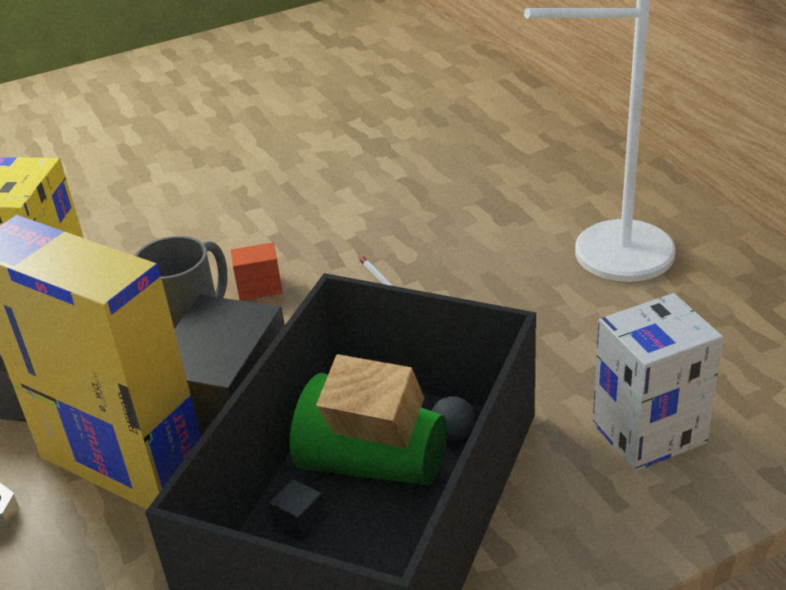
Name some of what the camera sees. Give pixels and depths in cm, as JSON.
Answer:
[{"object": "pencil", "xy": [374, 270], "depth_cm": 115.9}, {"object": "ball", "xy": [456, 417], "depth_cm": 92.3}]

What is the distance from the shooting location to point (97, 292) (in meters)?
0.78

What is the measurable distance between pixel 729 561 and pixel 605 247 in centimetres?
41.5

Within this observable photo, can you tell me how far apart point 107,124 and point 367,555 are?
0.88 m

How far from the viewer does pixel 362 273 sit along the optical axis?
1.17 metres

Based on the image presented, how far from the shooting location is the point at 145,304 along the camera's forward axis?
0.80m

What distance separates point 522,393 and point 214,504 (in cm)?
27.3

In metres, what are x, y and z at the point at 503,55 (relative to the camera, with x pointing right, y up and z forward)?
(0.165, 0.360, 1.590)

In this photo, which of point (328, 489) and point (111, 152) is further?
point (111, 152)

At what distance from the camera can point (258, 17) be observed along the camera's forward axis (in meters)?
1.77

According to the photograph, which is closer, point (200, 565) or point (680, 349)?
point (200, 565)

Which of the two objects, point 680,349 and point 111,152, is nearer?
point 680,349

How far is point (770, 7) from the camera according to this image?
42.25 inches

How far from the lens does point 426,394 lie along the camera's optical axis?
39.35 inches

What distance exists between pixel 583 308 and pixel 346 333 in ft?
0.85

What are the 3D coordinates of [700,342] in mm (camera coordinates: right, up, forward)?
(247, -38, 851)

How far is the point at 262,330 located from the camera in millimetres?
964

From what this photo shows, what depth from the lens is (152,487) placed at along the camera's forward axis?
88.2 centimetres
